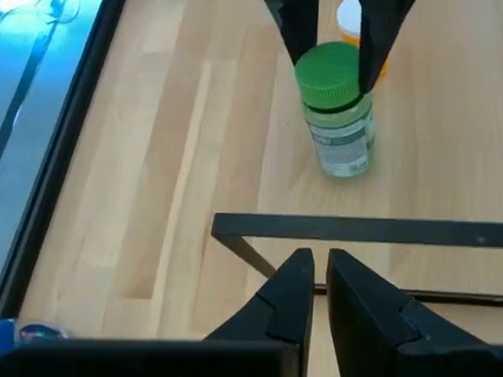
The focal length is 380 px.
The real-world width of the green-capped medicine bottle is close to 1.7 inches.
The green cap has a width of 1.5 inches.
